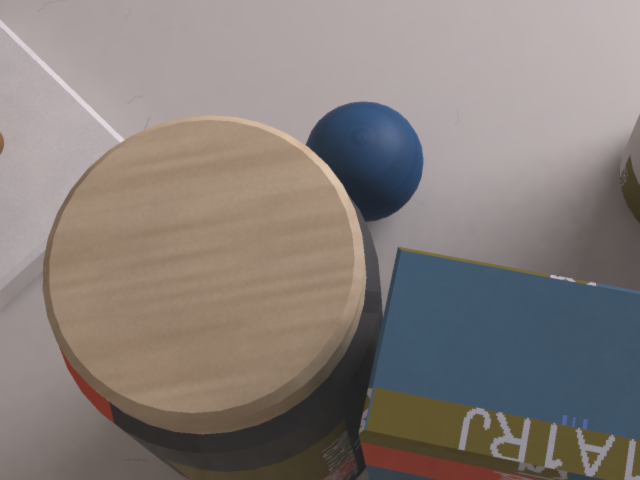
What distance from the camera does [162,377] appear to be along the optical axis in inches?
9.54

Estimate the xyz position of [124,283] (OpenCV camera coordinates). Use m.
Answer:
(-0.041, 0.009, 0.250)

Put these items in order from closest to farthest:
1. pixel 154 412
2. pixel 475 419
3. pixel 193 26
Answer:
pixel 475 419
pixel 154 412
pixel 193 26

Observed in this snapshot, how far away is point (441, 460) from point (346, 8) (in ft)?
0.828

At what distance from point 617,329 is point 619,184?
204 millimetres

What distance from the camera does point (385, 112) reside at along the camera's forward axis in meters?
0.382

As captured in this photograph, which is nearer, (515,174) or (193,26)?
(515,174)

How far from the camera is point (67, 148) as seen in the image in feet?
1.338

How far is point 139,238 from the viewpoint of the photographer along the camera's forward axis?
253mm

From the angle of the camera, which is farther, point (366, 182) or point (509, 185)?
point (509, 185)

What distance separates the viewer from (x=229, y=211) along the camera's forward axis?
25.3 cm

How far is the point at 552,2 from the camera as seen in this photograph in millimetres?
430

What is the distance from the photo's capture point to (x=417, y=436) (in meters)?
0.207

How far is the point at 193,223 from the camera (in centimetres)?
25.3

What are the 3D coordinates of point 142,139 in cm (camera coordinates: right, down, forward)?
(-3.9, -2.2, 26.0)

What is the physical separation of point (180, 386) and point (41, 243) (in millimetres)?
171

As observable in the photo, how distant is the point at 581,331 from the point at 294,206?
0.231ft

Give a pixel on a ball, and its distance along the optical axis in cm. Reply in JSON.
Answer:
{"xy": [370, 155], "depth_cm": 37.3}
